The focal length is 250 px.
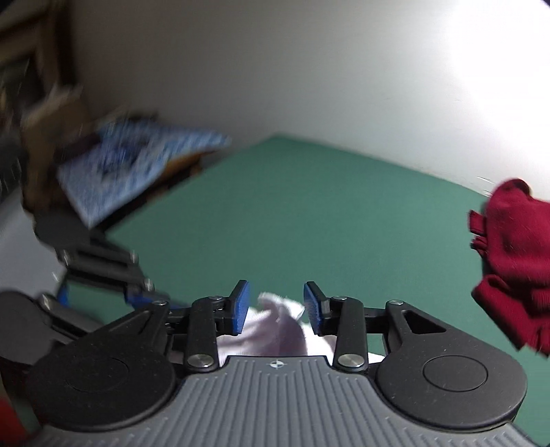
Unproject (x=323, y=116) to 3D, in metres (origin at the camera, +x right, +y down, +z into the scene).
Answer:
(0.116, -0.267, 0.601)

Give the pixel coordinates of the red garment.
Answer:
[516,248]

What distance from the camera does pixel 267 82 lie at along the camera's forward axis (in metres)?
0.621

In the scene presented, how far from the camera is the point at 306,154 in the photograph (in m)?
0.484

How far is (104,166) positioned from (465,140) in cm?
84.9

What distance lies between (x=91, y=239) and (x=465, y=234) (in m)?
0.437

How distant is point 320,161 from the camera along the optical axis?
0.461 m

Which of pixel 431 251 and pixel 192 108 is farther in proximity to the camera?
pixel 192 108

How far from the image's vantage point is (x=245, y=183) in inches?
16.21

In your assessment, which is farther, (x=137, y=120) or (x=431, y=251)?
(x=137, y=120)

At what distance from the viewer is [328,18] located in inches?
16.97

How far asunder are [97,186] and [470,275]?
69.0 cm

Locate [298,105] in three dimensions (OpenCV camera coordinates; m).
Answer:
(0.056, -0.305, 0.619)

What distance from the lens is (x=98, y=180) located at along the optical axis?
1.556 feet

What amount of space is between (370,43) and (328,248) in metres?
0.455

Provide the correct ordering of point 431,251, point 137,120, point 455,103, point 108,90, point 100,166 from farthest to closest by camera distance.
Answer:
point 108,90 → point 137,120 → point 100,166 → point 455,103 → point 431,251

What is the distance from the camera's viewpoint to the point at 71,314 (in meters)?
0.086

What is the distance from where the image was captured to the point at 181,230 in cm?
33.2

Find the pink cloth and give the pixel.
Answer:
[271, 330]
